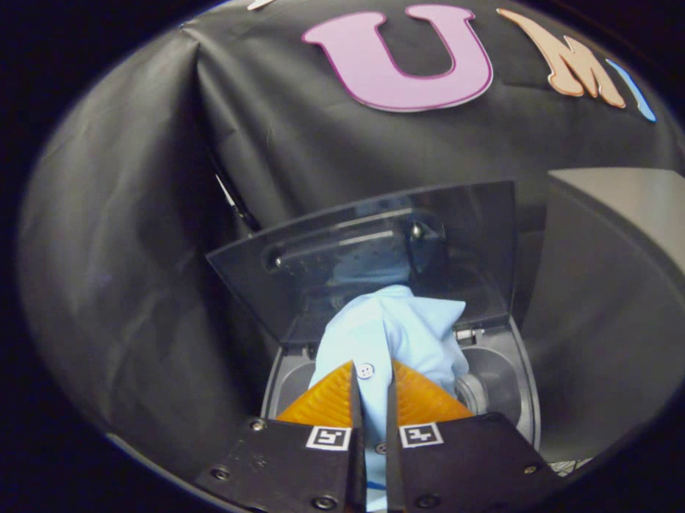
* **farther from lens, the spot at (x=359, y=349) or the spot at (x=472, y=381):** spot at (x=472, y=381)
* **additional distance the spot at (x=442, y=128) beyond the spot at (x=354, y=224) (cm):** 10.9
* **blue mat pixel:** blue mat not found
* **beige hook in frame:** false
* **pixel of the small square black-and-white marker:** (x=328, y=437)
